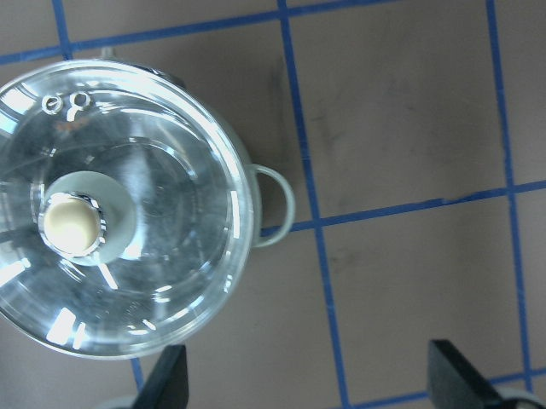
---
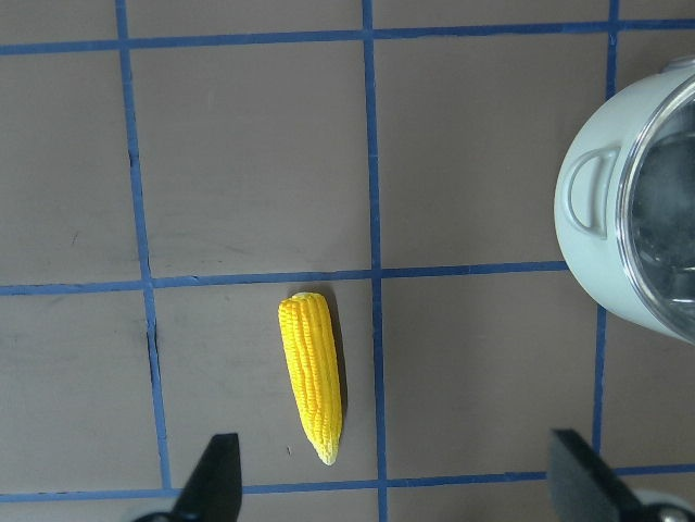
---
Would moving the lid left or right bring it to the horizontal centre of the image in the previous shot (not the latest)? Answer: Right
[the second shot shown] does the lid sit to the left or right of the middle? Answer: Right
